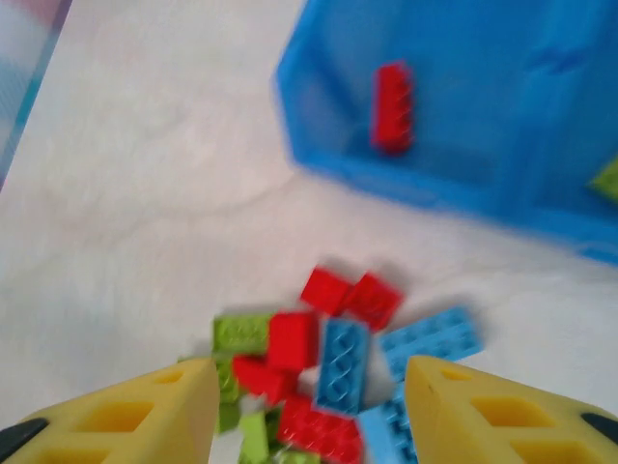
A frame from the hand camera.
Is the red block at 329,435 down or up from the lime green studded brick at 237,333, going by the image?
Down.
Suppose the red block at 329,435 doesn't move. Would the gripper need to move left to come in line with it?
No.
Is the gripper to the right of the lime green studded brick at 237,333?
Yes.
